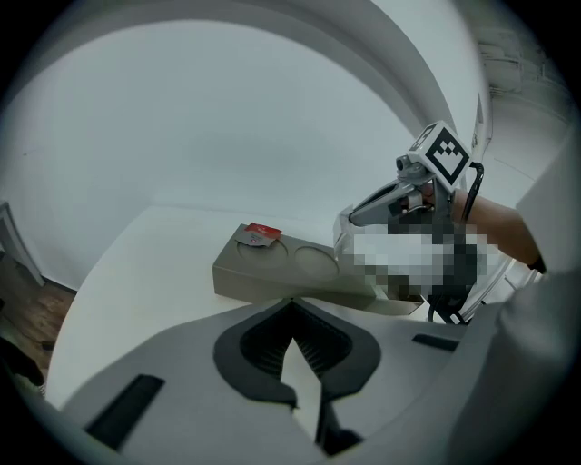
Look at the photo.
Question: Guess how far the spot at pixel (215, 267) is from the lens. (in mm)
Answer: 160

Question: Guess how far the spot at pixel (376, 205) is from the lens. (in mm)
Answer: 162

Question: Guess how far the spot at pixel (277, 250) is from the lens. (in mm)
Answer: 225

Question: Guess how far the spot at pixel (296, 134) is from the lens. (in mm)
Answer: 362

